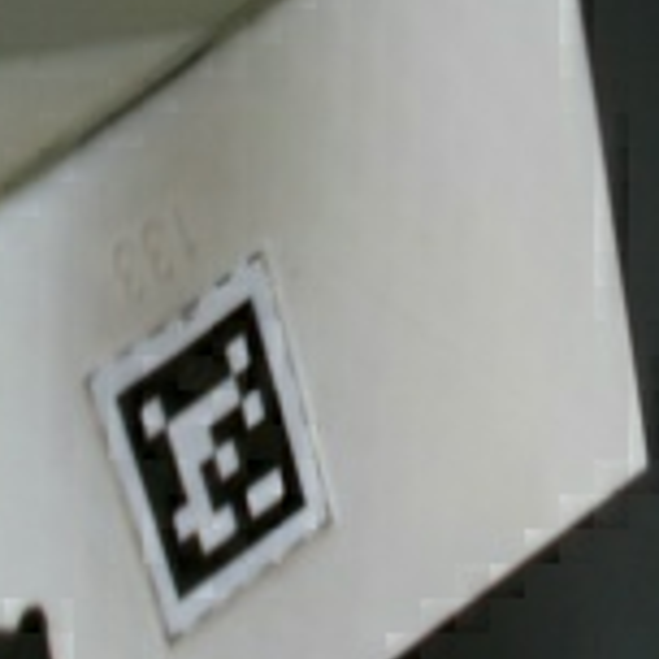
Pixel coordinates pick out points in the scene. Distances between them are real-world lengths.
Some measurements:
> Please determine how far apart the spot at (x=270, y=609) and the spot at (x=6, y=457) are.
3.7 centimetres.
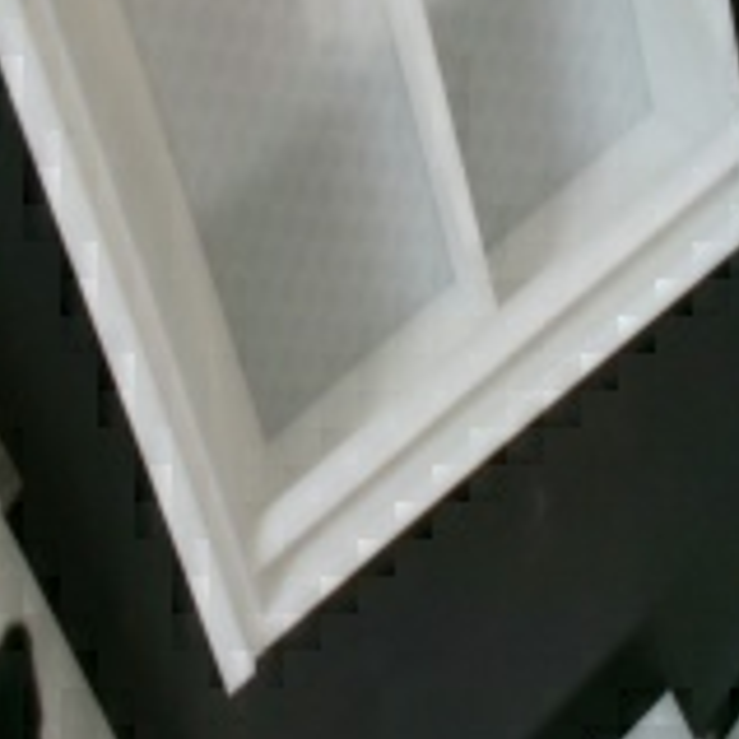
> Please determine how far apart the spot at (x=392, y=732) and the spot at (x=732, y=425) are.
12.0 centimetres.
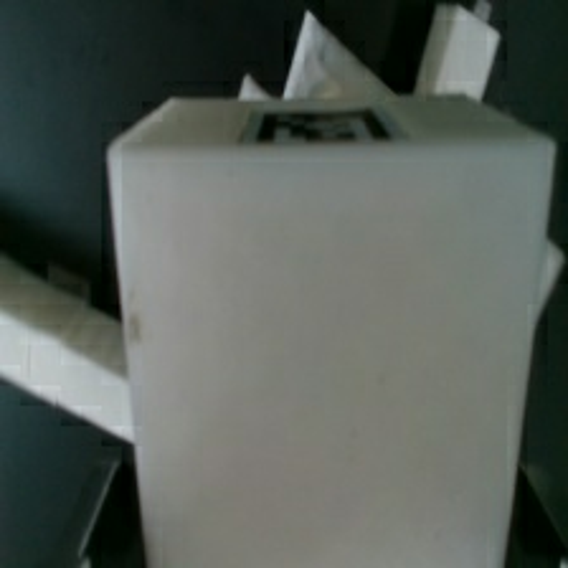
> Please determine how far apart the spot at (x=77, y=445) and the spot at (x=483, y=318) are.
26.4 centimetres.
